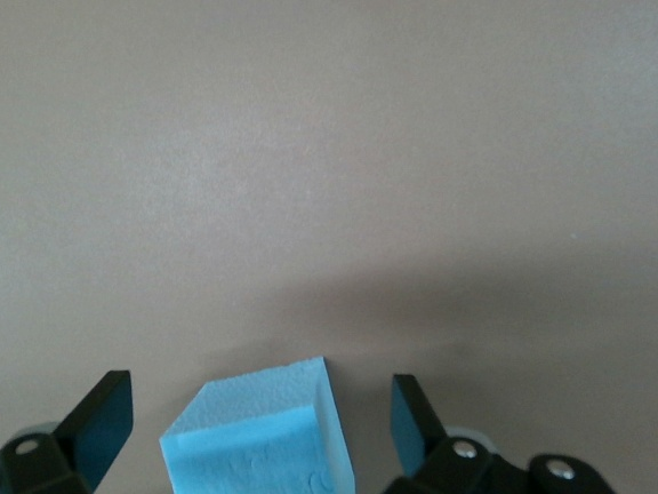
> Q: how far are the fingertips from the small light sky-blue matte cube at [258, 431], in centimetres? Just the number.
1.9
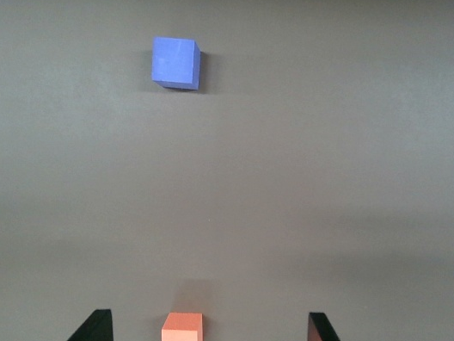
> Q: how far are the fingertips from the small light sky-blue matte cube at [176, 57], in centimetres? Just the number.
40.6
